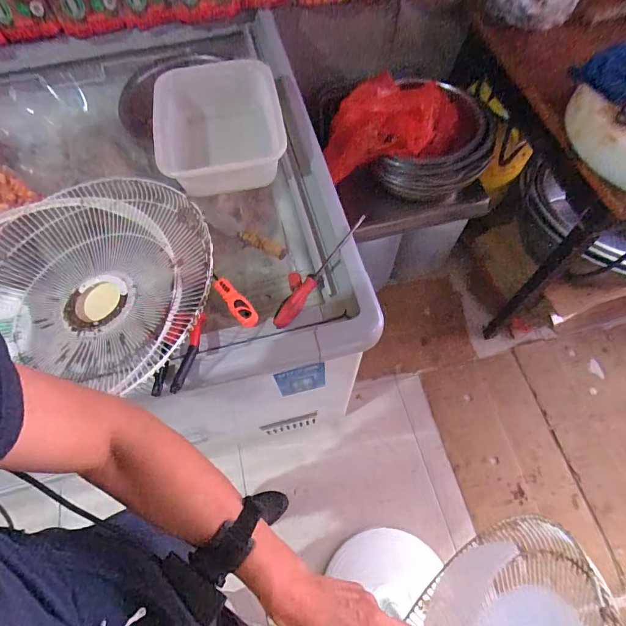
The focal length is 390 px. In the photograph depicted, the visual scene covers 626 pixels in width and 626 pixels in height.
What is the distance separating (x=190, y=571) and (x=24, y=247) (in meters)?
0.663

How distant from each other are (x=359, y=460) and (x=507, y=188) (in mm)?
1073

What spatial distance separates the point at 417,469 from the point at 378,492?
0.142 metres

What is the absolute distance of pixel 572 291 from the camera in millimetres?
1324

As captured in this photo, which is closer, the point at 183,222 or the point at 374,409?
the point at 183,222

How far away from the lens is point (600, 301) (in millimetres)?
1316

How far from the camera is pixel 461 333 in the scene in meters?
1.444

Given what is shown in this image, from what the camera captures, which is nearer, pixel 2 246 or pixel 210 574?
pixel 210 574

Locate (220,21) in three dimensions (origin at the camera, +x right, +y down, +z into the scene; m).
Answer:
(-0.222, -0.703, 0.939)

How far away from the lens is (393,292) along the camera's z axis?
4.869 feet

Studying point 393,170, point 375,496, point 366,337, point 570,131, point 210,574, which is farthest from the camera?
point 375,496

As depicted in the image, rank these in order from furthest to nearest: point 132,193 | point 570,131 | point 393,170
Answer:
1. point 393,170
2. point 570,131
3. point 132,193

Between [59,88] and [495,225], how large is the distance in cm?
144.7

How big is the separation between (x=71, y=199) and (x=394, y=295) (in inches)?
42.60

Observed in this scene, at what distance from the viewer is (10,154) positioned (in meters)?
1.007

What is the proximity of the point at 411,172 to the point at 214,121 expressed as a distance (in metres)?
0.527

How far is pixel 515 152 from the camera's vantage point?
1201mm

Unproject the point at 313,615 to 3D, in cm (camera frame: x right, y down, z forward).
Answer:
(0.0, 28.2, 36.3)

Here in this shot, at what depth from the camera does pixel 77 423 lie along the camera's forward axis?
0.309 m

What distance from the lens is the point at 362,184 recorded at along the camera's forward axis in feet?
3.577

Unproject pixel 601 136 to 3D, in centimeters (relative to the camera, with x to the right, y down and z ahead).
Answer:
(59.2, -36.3, 79.9)

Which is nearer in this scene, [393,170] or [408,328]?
[393,170]

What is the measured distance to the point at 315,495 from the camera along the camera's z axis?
1.241m
